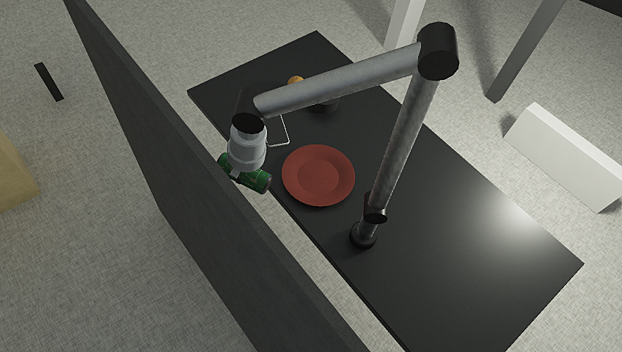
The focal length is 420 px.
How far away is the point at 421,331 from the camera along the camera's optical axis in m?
1.112

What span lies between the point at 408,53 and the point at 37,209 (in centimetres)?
188.7

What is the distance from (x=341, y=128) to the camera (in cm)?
146.6

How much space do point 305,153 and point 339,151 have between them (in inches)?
4.49

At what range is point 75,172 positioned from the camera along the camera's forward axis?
2014 mm

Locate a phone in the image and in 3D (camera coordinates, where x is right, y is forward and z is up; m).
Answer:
(276, 132), at (-0.118, 1.423, 0.147)

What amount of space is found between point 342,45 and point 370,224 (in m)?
1.824

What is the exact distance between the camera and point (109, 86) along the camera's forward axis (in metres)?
1.158

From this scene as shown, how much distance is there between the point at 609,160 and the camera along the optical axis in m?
1.993

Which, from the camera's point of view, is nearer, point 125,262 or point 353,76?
point 353,76

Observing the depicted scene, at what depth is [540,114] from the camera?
212.2 centimetres

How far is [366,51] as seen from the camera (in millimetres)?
2656

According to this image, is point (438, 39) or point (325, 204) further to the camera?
point (325, 204)

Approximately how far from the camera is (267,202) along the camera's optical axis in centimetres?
201.1

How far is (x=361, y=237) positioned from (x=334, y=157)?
308mm

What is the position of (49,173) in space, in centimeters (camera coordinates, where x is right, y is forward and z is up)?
(-124.1, 200.0, 1.2)

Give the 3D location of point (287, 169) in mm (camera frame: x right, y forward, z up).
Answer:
(-76, 1336, 20)

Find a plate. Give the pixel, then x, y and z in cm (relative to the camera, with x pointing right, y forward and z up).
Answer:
(318, 175), at (2.5, 134.7, 0.1)

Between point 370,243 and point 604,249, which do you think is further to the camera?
point 604,249
